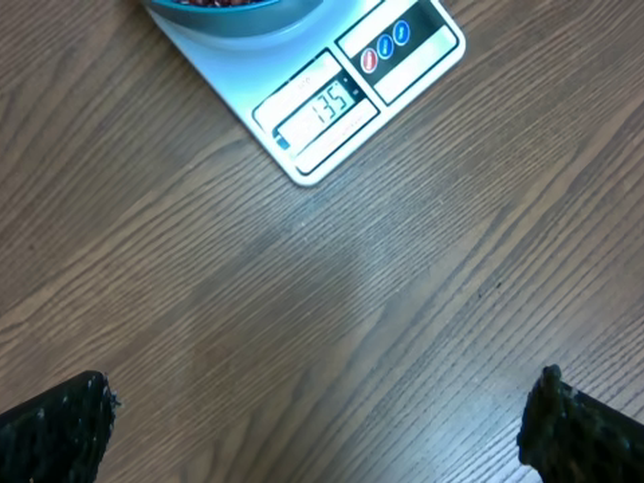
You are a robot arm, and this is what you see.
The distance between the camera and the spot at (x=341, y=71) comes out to 29 cm.
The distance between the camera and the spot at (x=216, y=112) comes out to 31 cm.
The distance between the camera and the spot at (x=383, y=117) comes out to 29 cm.
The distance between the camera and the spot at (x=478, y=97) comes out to 31 cm.
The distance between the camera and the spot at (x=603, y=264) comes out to 31 cm.
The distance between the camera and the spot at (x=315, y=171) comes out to 29 cm.
